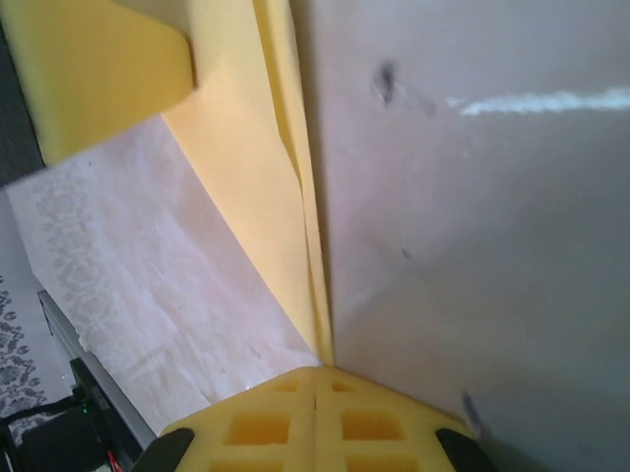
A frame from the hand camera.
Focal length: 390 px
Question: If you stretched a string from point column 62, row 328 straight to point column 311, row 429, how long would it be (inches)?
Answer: Roughly 20.2 in in a straight line.

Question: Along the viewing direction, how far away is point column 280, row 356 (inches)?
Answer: It's roughly 4.2 in from the lens.

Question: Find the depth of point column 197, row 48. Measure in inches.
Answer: Roughly 3.6 in from the viewpoint.

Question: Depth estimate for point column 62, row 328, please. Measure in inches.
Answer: It's about 18.4 in away.

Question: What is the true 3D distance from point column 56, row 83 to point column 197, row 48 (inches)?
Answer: Around 1.4 in.

